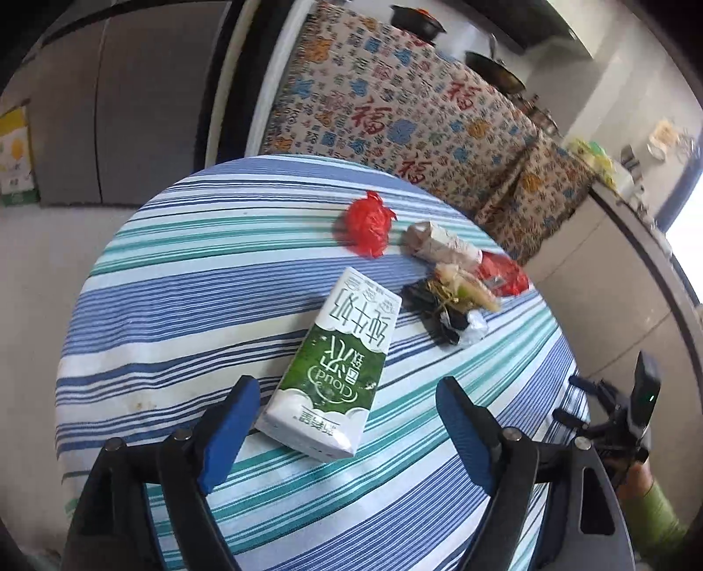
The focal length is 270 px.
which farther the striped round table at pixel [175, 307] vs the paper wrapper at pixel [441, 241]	the paper wrapper
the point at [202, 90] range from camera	0.46 meters
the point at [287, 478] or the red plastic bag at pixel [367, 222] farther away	the red plastic bag at pixel [367, 222]
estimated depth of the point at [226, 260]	0.20 meters
